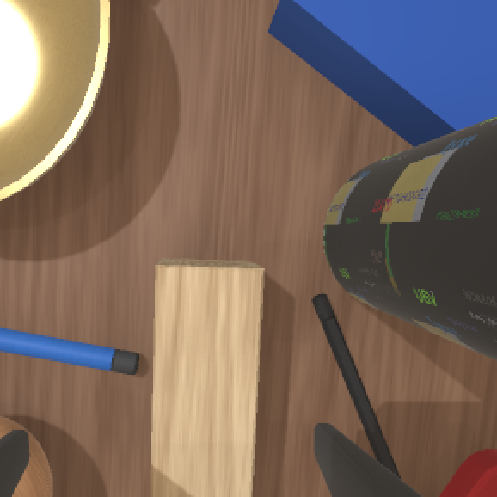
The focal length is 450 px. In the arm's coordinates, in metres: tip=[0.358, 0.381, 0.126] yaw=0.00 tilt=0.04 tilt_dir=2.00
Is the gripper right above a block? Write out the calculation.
Block: at (205, 387)
Going straight down, the gripper lands at: (176, 397)
Gap right in the image ≈ 0.011 m
Gap up in the image ≈ 0.003 m
Image right, in the arm's axes = (cos(yaw), sin(yaw)) = (cos(0.00), sin(0.00)) = (1.000, 0.000)
Image up, in the arm's axes = (-sin(yaw), cos(yaw)) = (0.000, 1.000)
Move = gap right * image right + gap up * image up = 0.011 * (1.000, 0.000) + 0.003 * (0.000, 1.000) = (0.011, 0.003) m
Target = tip + move = (0.358, 0.381) + (0.011, 0.003) = (0.369, 0.384) m
Length of the move = sqrt(0.011^2 + 0.003^2) = 0.011 m
Lined up (within 0.02 m)? 0.011 < 0.02, so yes
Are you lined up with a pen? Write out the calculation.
Pen: at (24, 344)
Going straight down, the gripper lands at: (176, 397)
Gap right in the image ≈ -0.067 m
Gap up in the image ≈ 0.013 m
Image right, in the arm's axes = (cos(yaw), sin(yaw)) = (cos(0.00), sin(0.00)) = (1.000, 0.000)
Image up, in the arm's axes = (-sin(yaw), cos(yaw)) = (0.000, 1.000)
Move = gap right * image right + gap up * image up = -0.067 * (1.000, 0.000) + 0.013 * (0.000, 1.000) = (-0.067, 0.013) m
Target = tip + move = (0.358, 0.381) + (-0.067, 0.013) = (0.291, 0.394) m
Length of the move = sqrt((-0.067)^2 + 0.013^2) = 0.068 m
Lined up (within 0.02 m)? 0.068 >= 0.02, so no
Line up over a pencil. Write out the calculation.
Pencil: at (353, 380)
Going straight down, the gripper lands at: (176, 397)
Gap right in the image ≈ 0.078 m
Gap up in the image ≈ -0.007 m (measured parallel to the ground, though from here the point appears above the landing spot)
Image right, in the arm's axes = (cos(yaw), sin(yaw)) = (cos(0.00), sin(0.00)) = (1.000, 0.000)
Image up, in the arm's axes = (-sin(yaw), cos(yaw)) = (0.000, 1.000)
Move = gap right * image right + gap up * image up = 0.078 * (1.000, 0.000) + (-0.007) * (0.000, 1.000) = (0.078, -0.007) m
Target = tip + move = (0.358, 0.381) + (0.078, -0.007) = (0.436, 0.374) m
Length of the move = sqrt(0.078^2 + (-0.007)^2) = 0.078 m
Lined up before the move (within 0.02 m)? 0.078 >= 0.02, so no
